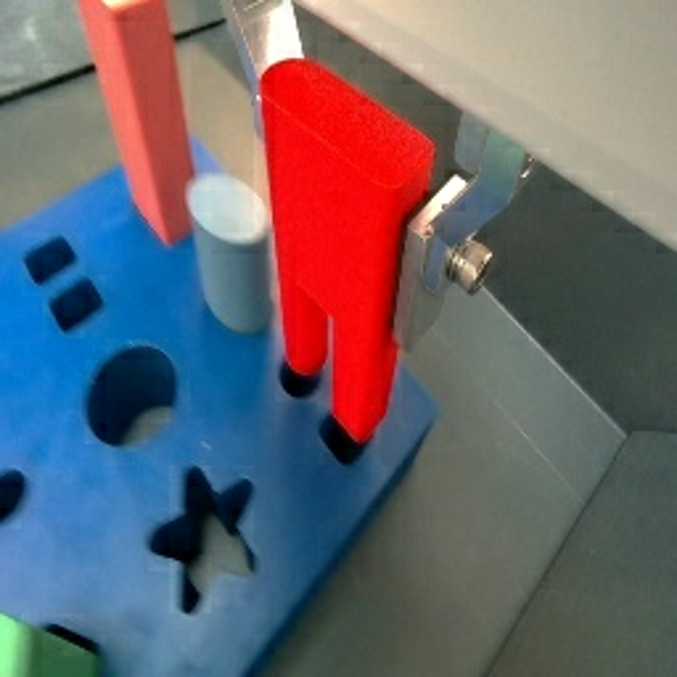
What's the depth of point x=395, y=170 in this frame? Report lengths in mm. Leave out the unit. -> 102
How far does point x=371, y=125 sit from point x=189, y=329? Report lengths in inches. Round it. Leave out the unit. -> 6
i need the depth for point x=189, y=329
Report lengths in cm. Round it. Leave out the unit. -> 22
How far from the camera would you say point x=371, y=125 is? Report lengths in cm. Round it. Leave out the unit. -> 11
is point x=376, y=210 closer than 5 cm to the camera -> no
